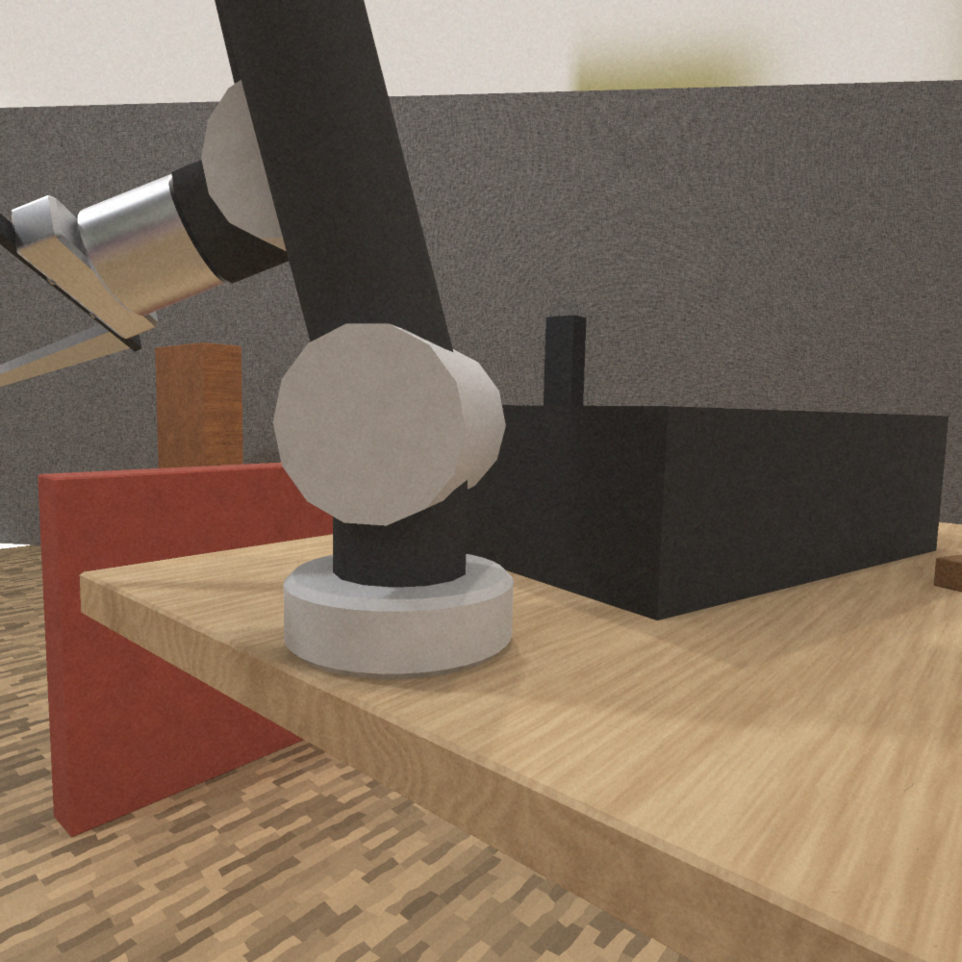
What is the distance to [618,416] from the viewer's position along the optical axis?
0.391 metres

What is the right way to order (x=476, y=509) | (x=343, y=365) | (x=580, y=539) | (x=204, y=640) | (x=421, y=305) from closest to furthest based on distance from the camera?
(x=343, y=365) → (x=421, y=305) → (x=204, y=640) → (x=580, y=539) → (x=476, y=509)

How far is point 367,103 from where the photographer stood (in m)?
0.297

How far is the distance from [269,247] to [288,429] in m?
0.145

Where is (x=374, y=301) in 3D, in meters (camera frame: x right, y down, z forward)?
(-0.046, -0.078, 0.291)

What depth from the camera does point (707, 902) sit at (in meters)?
0.171

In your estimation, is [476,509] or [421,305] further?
[476,509]

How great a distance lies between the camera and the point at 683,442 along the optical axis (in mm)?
372

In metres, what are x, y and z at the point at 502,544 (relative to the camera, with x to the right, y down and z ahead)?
(0.016, 0.046, 0.488)

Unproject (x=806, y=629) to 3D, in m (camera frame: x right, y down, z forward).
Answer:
(0.178, 0.081, 0.364)

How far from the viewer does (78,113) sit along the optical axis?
3702 mm

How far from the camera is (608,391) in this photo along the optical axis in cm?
354.3

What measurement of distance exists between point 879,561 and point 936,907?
0.430m

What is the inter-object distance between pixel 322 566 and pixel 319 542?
0.801 ft

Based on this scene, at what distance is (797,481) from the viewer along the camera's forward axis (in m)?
0.447

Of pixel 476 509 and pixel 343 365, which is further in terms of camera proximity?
pixel 476 509

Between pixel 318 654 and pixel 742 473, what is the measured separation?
272 millimetres

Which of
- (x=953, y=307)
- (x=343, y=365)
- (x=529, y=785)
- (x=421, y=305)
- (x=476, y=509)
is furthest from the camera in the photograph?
(x=953, y=307)

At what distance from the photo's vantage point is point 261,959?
3.380ft

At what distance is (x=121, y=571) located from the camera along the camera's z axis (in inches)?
18.03

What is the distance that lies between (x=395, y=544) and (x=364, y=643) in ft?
0.148

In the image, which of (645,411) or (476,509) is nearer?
(645,411)

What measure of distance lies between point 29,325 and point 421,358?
4.507m
